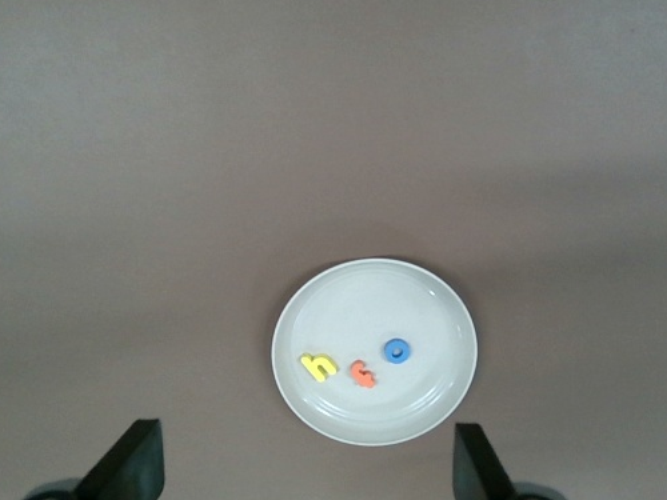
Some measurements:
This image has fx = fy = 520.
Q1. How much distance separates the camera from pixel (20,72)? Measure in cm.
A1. ~45.6 centimeters.

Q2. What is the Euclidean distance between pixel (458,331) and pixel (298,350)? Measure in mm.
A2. ~158 millimeters.

